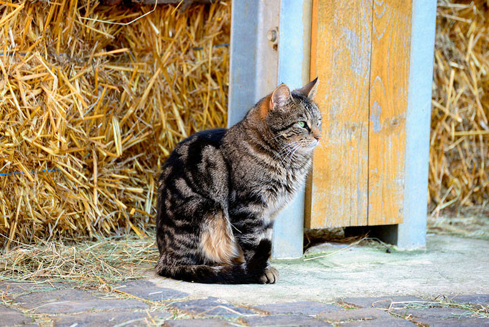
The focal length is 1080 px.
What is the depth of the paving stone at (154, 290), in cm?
536.5
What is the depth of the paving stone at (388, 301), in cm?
515.2
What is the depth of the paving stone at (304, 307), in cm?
481.6
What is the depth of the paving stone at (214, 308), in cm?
472.3
